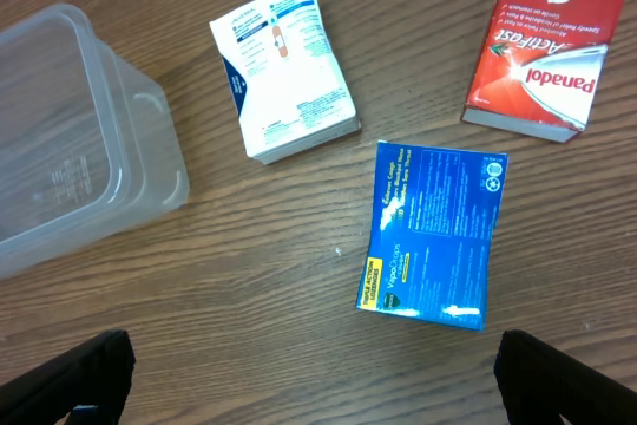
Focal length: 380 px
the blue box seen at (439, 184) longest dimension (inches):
4.3
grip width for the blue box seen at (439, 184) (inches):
2.8
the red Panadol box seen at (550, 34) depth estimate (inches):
9.2
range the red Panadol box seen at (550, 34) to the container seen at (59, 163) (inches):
15.6
